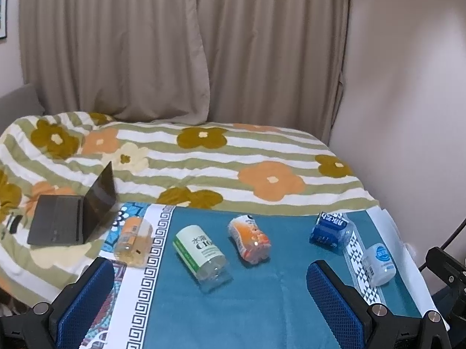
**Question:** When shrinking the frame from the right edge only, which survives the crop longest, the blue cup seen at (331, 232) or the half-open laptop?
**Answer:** the half-open laptop

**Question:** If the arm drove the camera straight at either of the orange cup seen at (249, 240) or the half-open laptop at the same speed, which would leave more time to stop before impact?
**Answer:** the half-open laptop

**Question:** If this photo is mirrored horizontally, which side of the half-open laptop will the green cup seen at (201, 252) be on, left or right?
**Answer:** left

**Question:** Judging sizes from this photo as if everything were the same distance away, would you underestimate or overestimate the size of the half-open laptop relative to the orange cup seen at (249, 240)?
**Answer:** underestimate

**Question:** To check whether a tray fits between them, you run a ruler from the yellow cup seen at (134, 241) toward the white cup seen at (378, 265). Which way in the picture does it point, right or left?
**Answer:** right

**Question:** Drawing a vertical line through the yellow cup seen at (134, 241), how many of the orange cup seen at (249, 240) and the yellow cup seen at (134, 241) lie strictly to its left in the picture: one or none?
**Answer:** none

